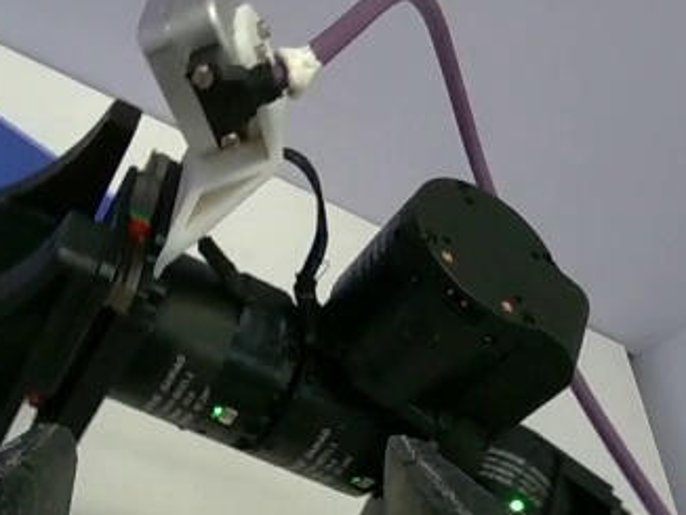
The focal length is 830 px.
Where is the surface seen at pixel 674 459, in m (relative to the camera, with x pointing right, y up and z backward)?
(0.411, -0.253, -1.048)

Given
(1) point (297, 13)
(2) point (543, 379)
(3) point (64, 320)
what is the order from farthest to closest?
1. (1) point (297, 13)
2. (2) point (543, 379)
3. (3) point (64, 320)

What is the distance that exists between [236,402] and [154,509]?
12.68 inches

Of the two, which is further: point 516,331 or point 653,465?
point 653,465

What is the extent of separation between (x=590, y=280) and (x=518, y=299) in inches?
32.44

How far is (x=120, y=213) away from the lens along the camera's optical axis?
239 mm

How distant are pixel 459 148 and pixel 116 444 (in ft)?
1.542

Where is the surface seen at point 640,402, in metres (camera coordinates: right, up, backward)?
(0.374, -0.185, -1.070)

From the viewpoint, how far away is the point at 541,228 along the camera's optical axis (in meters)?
0.953

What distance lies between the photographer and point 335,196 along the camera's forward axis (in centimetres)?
89.5

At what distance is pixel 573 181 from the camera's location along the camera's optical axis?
2.968ft

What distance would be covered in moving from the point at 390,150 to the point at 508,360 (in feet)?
2.042

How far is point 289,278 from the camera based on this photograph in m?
0.778

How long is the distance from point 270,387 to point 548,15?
0.584 meters

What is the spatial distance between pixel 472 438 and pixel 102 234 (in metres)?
0.131

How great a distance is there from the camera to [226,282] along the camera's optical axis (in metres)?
0.272

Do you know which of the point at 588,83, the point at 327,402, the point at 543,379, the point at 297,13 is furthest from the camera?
the point at 588,83

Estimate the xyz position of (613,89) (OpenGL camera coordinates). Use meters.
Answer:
(0.249, 0.154, -0.821)

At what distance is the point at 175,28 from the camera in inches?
8.33

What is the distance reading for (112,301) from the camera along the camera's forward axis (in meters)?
0.225

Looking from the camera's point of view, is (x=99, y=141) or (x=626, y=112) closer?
(x=99, y=141)

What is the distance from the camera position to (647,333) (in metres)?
1.120

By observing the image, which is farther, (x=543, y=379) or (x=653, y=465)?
(x=653, y=465)
